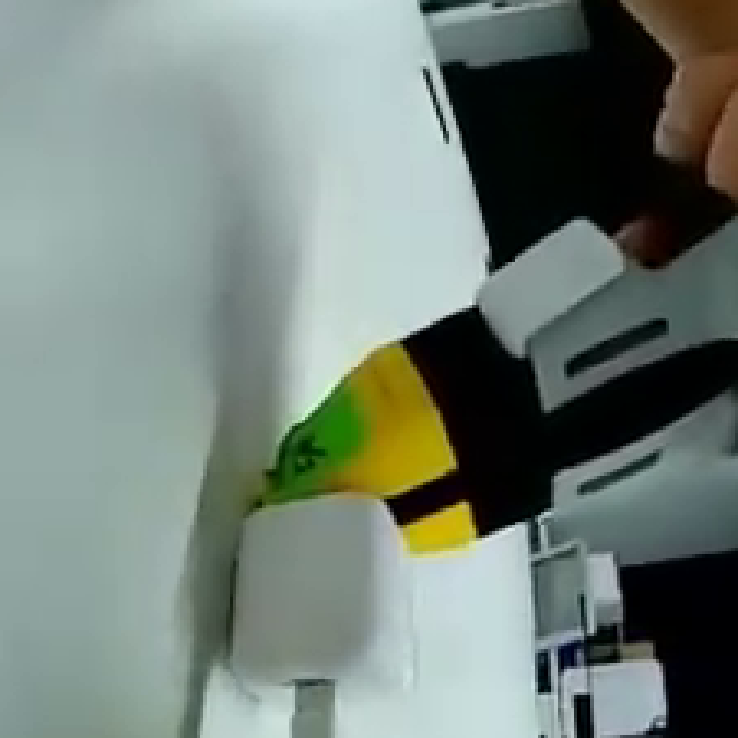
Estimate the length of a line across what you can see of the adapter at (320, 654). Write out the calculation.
Actual span ≈ 3.5 cm
Opposite edges: (231, 654), (411, 654)
Apparent span = 411 - 231 = 180 px
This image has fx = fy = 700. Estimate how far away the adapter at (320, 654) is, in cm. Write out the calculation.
Distance = focal length · actual span / apparent span = 700 · 3.5 / 180 = 13.6 cm
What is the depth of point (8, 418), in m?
0.10
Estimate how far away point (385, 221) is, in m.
0.42
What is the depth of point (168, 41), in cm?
16.5
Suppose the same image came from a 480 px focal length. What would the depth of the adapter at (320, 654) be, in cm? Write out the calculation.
Distance = focal length · actual span / apparent span = 480 · 3.5 / 180 = 9.3 cm
